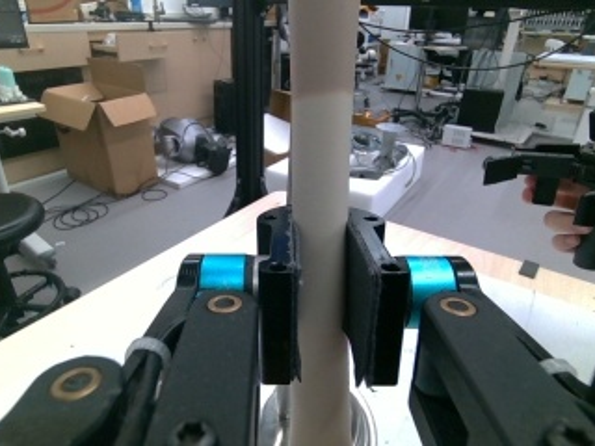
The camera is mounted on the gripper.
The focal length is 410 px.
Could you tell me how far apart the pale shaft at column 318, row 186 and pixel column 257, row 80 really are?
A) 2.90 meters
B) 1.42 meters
B

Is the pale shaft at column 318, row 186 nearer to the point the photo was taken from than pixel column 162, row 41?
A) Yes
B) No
A

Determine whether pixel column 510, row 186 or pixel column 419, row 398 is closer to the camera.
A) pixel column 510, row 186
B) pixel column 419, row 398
B

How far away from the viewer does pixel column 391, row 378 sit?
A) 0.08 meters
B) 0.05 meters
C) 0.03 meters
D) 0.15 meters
A

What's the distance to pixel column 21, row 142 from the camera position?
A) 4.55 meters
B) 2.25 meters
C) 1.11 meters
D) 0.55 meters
B

